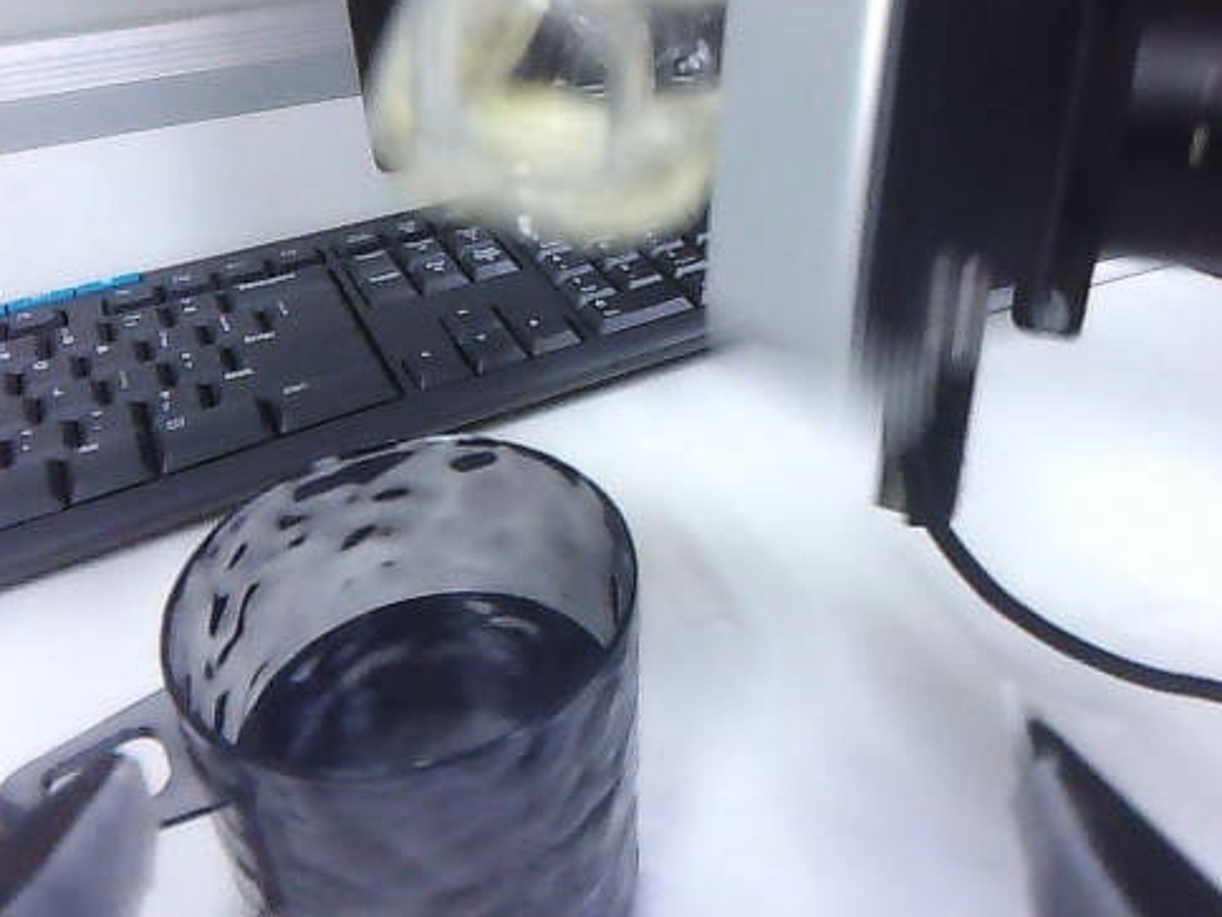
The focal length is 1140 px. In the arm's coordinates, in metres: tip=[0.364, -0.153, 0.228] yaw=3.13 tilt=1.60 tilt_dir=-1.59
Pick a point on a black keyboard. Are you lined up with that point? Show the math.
Black keyboard: pixel (183, 362)
Going straight down, the gripper lands: below the image
Offset right in the image ≈ -0.157 m
Offset up in the image ≈ 0.255 m
Image right, in the arm's axes = (cos(yaw), sin(yaw)) = (cos(3.13), sin(3.13)) = (-1.000, 0.012)
Image up, in the arm's axes = (-sin(yaw), cos(yaw)) = (-0.012, -1.000)
Move = offset right × image right + offset up × image up = -0.157 × (-1.000, 0.012) + 0.255 × (-0.012, -1.000) = (0.154, -0.257) m
Target = tip + move = (0.364, -0.153) + (0.154, -0.257) = (0.518, -0.410) m
Length of the move = √(0.154² + (-0.257)²) = 0.300 m
Lined up (within 0.02 m)? 0.300 ≥ 0.02, so no
